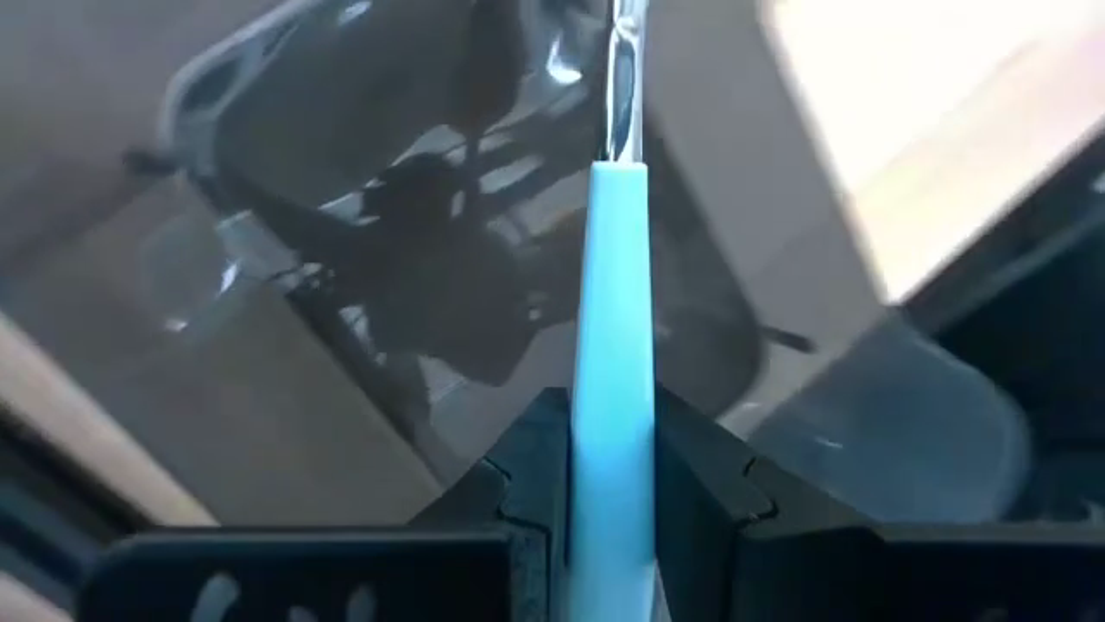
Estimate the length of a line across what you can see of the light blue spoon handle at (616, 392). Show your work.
True span ≈ 1.3 cm
Endpoints: (574, 392), (653, 392)
Span in pixels = 653 - 574 = 79 px
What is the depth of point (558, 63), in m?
0.161
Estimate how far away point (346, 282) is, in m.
0.161
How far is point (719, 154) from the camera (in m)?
0.181
